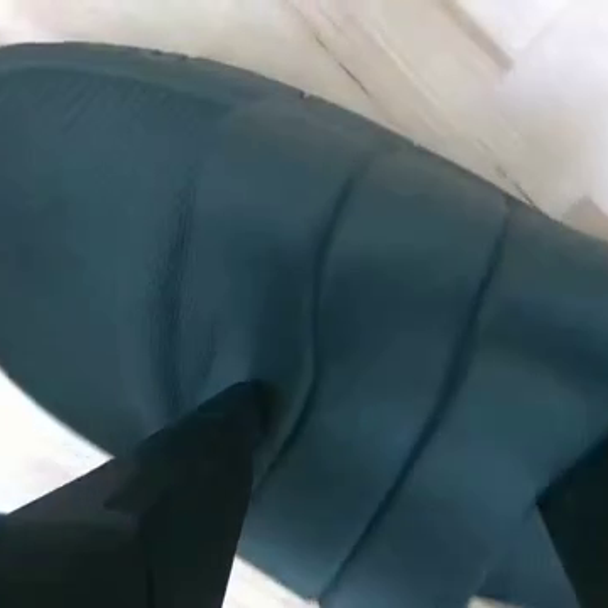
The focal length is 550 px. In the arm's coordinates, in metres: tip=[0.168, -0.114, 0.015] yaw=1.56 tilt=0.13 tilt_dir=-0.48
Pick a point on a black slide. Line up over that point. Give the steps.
Black slide: at (195, 237)
Spot straight below the gripper: (385, 401)
Error right in the picture ≈ -0.038 m
Error up in the picture ≈ 0.030 m
Picture right, in the arm's axes = (cos(yaw), sin(yaw)) = (cos(1.56), sin(1.56)) = (0.011, 1.000)
Picture up, in the arm's axes = (-sin(yaw), cos(yaw)) = (-1.000, 0.011)
Move = error right · picture right + error up · picture up = -0.038 · (0.011, 1.000) + 0.030 · (-1.000, 0.011) = (-0.030, -0.038) m
New position = tip + move = (0.168, -0.114) + (-0.030, -0.038) = (0.138, -0.152) m
Length of the move = √((-0.030)² + (-0.038)²) = 0.048 m
Lined up before moving (within 0.02 m)? 0.048 ≥ 0.02, so no
